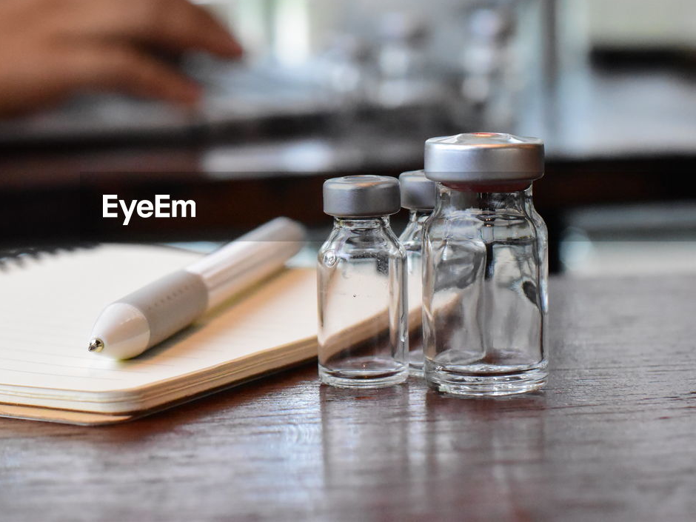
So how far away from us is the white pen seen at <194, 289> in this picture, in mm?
around 310 millimeters
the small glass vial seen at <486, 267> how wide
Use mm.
around 23 millimeters
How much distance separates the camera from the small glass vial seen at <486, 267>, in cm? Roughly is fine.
around 28 centimeters
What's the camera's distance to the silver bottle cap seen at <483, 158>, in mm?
around 271 millimeters
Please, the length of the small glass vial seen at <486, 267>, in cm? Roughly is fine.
around 5 centimeters
